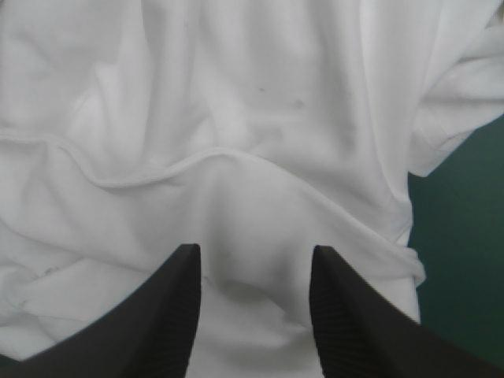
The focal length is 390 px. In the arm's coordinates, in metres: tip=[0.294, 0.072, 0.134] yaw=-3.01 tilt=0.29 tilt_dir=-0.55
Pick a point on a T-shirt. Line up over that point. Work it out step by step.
T-shirt: pixel (254, 130)
Where the gripper would land: (278, 225)
Offset right in the image ≈ -0.013 m
Offset up in the image ≈ 0.040 m
Image right, in the arm's axes = (cos(yaw), sin(yaw)) = (cos(-3.01), sin(-3.01)) = (-0.991, -0.131)
Image up, in the arm's axes = (-sin(yaw), cos(yaw)) = (0.131, -0.991)
Move = offset right × image right + offset up × image up = -0.013 × (-0.991, -0.131) + 0.040 × (0.131, -0.991) = (0.018, -0.038) m
Target = tip + move = (0.294, 0.072) + (0.018, -0.038) = (0.312, 0.034) m
Length of the move = √(0.018² + (-0.038)²) = 0.042 m
Lined up before the move (within 0.02 m)? 0.042 ≥ 0.02, so no
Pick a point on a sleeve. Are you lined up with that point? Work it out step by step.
Sleeve: pixel (465, 98)
Where the gripper would land: (278, 225)
Offset right in the image ≈ 0.069 m
Offset up in the image ≈ 0.055 m
Image right, in the arm's axes = (cos(yaw), sin(yaw)) = (cos(-3.01), sin(-3.01)) = (-0.991, -0.131)
Image up, in the arm's axes = (-sin(yaw), cos(yaw)) = (0.131, -0.991)
Move = offset right × image right + offset up × image up = 0.069 × (-0.991, -0.131) + 0.055 × (0.131, -0.991) = (-0.061, -0.064) m
Target = tip + move = (0.294, 0.072) + (-0.061, -0.064) = (0.233, 0.008) m
Length of the move = √((-0.061)² + (-0.064)²) = 0.088 m
Lined up (within 0.02 m)? 0.088 ≥ 0.02, so no
